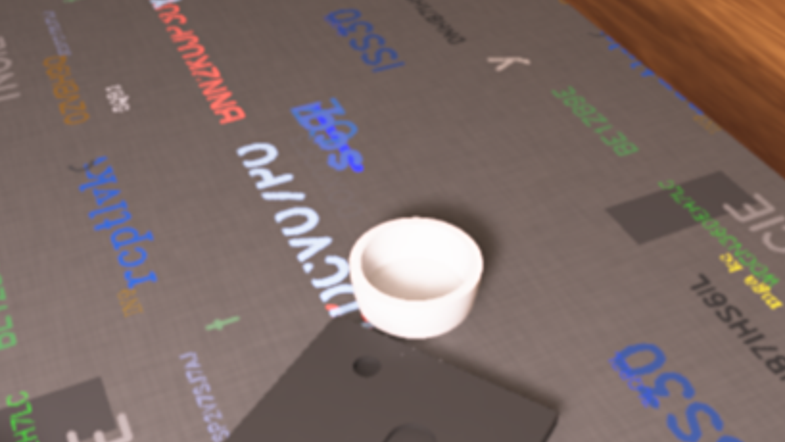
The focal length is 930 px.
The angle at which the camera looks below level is 41°.
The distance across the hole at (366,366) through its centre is 1.1 centimeters.
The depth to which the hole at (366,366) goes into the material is 0.4 centimeters.
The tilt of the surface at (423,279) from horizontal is 0°.
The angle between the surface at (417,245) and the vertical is 8°.
